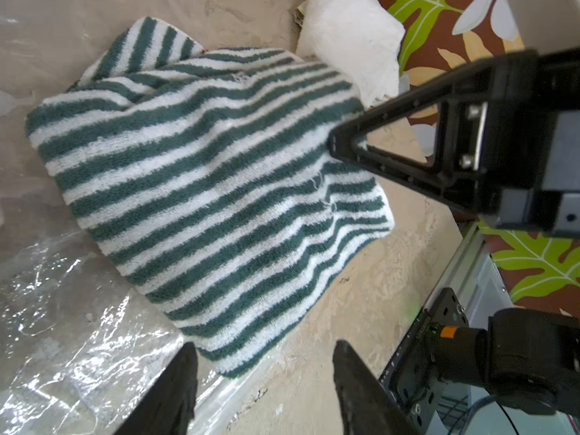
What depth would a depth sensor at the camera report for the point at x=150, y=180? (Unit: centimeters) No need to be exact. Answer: 15 cm
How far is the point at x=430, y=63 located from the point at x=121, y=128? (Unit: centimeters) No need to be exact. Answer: 58 cm
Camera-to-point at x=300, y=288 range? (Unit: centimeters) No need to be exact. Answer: 18 cm
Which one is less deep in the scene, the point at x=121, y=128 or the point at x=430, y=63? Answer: the point at x=121, y=128
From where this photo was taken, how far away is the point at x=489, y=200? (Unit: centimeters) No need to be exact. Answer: 13 cm
